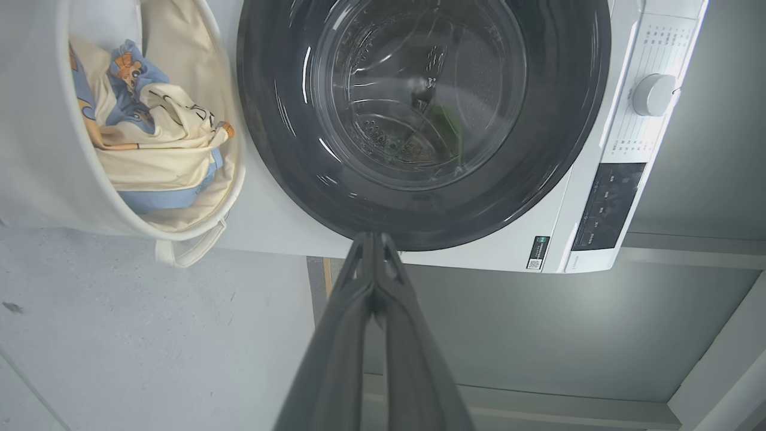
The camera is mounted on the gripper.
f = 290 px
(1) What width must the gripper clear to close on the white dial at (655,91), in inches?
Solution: ~2.1 in
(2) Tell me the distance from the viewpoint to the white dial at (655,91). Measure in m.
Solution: ~0.382 m
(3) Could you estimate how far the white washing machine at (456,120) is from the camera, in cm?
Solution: ~46.0 cm
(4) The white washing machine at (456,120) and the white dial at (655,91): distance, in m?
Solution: ~0.271 m
